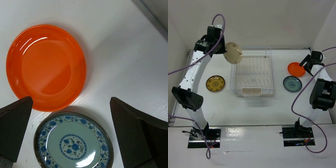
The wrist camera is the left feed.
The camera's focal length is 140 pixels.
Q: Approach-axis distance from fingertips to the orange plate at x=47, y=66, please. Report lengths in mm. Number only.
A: 99
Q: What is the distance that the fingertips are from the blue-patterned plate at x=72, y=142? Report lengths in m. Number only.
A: 0.14
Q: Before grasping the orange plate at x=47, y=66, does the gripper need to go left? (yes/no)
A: yes
